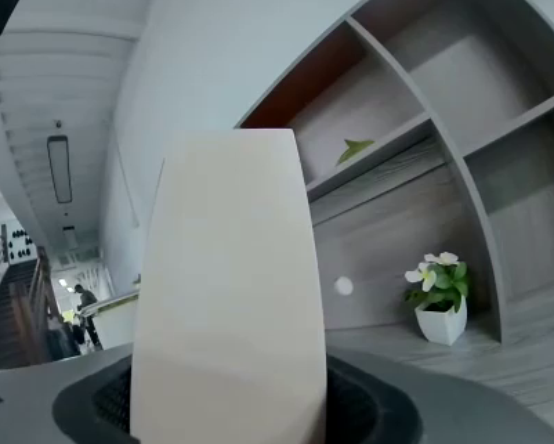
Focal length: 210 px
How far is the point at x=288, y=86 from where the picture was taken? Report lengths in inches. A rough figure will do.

16 inches

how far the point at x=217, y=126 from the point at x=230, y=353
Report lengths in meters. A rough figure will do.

0.78 meters

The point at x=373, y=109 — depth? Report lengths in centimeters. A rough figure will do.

40 centimeters

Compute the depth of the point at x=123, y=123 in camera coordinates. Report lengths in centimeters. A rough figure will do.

141 centimeters

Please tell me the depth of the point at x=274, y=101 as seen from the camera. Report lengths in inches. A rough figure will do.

17 inches

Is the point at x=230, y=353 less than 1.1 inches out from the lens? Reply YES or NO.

NO

